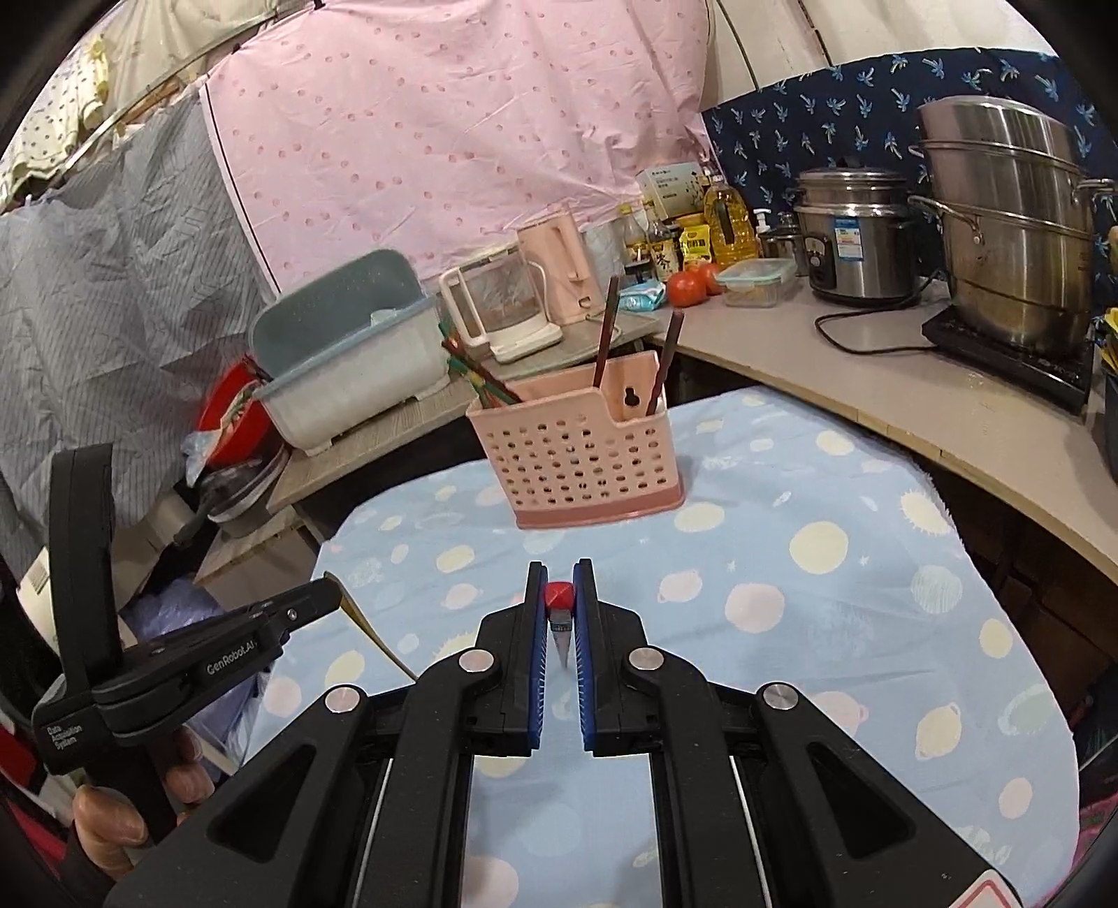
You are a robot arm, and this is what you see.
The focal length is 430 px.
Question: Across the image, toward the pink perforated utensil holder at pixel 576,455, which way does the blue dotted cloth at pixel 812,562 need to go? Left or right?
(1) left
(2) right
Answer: (1)

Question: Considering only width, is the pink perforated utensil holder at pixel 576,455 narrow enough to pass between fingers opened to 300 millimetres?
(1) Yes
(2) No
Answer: (1)

